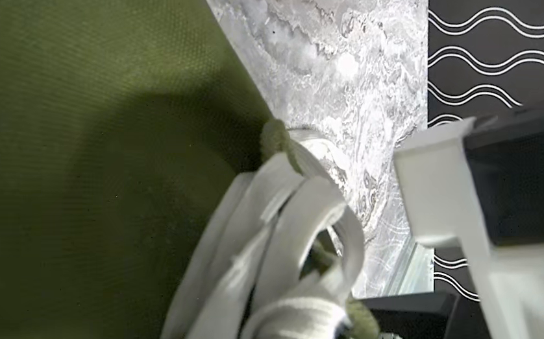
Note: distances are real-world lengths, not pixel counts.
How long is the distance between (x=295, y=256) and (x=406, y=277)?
45.4cm

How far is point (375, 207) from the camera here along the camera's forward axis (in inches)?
15.02

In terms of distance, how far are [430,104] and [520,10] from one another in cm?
13.8

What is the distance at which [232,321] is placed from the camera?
0.091 metres

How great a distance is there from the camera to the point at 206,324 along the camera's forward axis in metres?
0.090

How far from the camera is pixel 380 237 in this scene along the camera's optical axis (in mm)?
404

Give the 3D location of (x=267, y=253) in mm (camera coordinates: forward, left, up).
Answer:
(97, 1, -17)

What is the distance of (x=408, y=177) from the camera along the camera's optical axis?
0.485 ft

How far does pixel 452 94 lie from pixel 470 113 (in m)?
0.029

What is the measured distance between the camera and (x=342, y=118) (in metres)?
0.291

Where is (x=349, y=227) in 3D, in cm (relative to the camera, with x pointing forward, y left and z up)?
(10.8, -1.9, -1.3)

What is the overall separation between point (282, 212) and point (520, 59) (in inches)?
18.16

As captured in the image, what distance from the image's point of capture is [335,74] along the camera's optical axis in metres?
0.272

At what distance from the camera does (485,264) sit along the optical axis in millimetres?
142

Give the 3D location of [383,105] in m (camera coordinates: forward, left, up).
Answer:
(0.359, -0.090, 0.050)

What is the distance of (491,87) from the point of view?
19.41 inches
